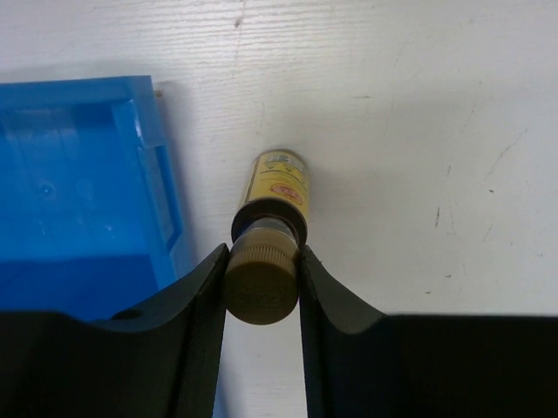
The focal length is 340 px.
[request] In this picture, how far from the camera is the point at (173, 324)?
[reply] 69 mm, roughly.
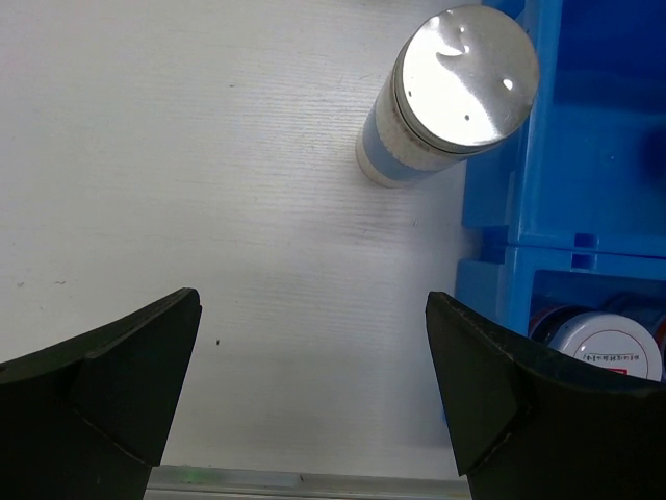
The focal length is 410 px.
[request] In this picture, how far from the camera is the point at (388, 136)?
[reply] 207 mm, roughly.
